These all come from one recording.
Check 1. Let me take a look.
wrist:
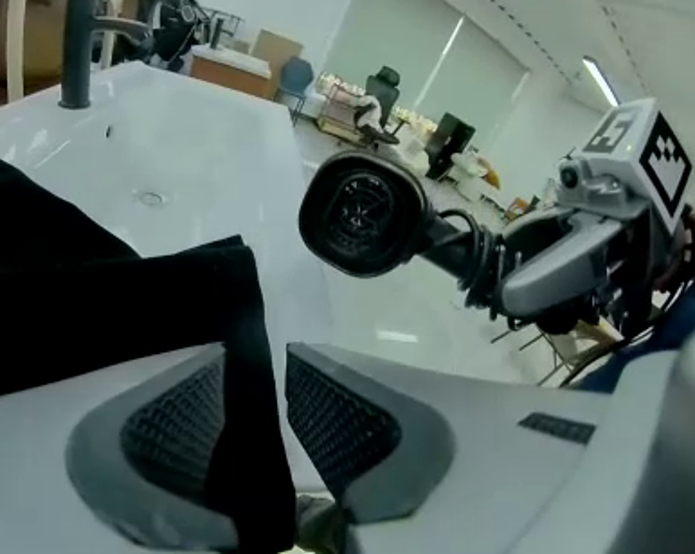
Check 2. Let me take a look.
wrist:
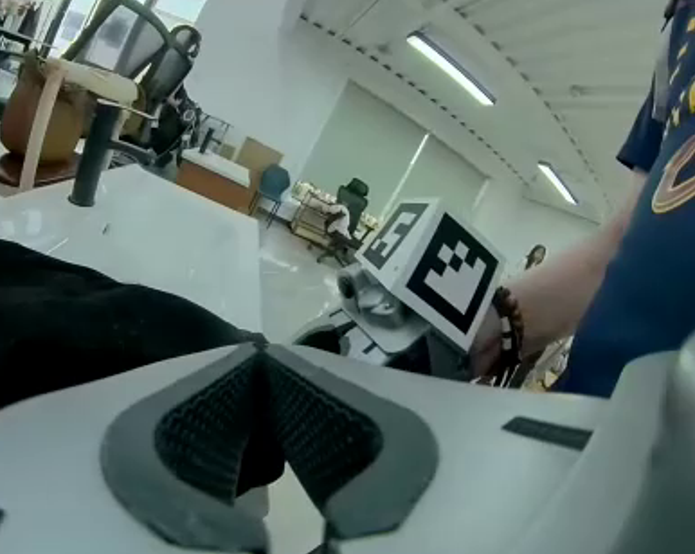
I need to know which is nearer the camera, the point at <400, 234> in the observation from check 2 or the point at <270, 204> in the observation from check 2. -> the point at <400, 234> in the observation from check 2
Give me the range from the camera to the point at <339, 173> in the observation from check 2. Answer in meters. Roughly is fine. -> 4.2 meters
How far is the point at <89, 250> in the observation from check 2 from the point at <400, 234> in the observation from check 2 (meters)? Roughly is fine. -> 0.4 meters
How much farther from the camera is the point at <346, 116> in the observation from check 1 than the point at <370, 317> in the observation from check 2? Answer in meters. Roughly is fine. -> 3.3 meters
